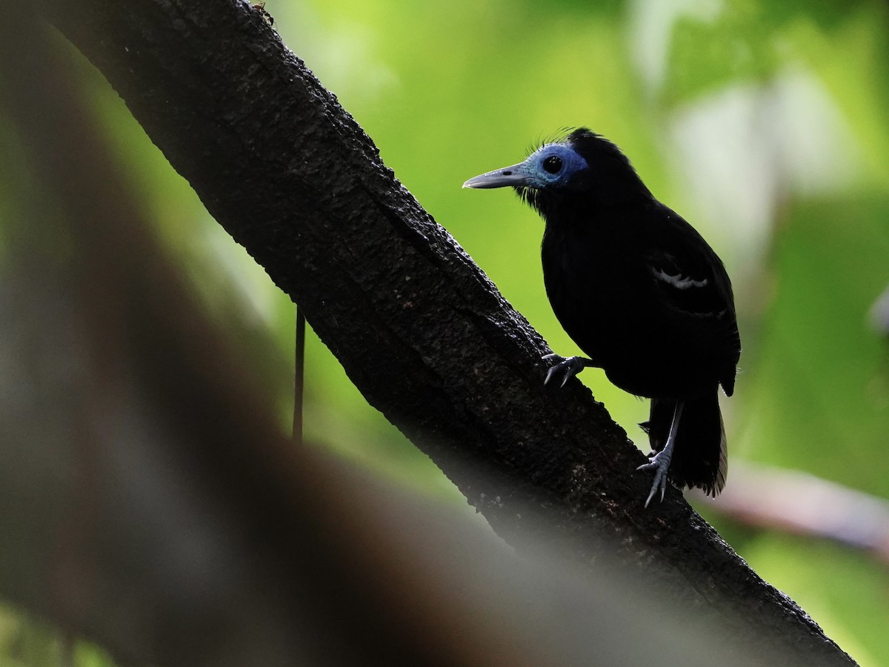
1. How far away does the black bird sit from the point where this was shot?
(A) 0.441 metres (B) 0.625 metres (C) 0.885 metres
(A) 0.441 metres
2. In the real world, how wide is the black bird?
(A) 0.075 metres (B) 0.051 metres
(A) 0.075 metres
